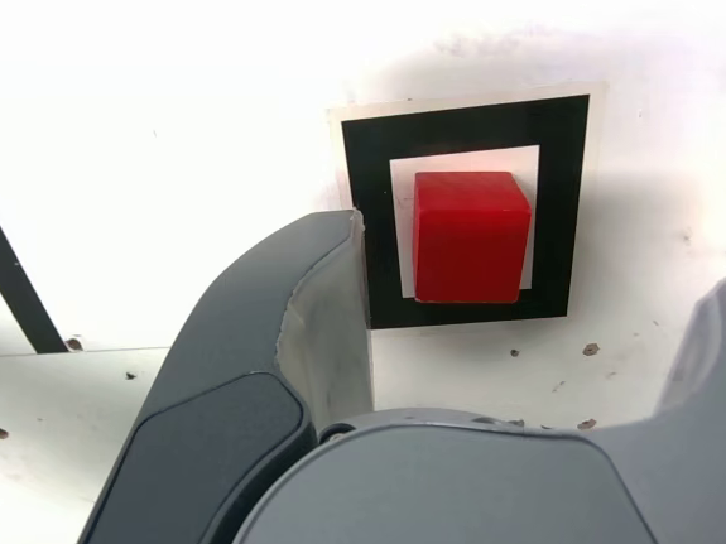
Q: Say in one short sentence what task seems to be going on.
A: The gripper seems to be picking up or placing a red block at a black square outline.
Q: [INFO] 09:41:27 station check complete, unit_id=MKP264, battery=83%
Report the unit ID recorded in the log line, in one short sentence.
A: The unit ID in the log line is MKP264.
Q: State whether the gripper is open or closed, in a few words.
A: The gripper is open.
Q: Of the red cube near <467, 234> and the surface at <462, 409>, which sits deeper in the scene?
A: The surface at <462, 409>
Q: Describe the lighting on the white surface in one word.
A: Bright
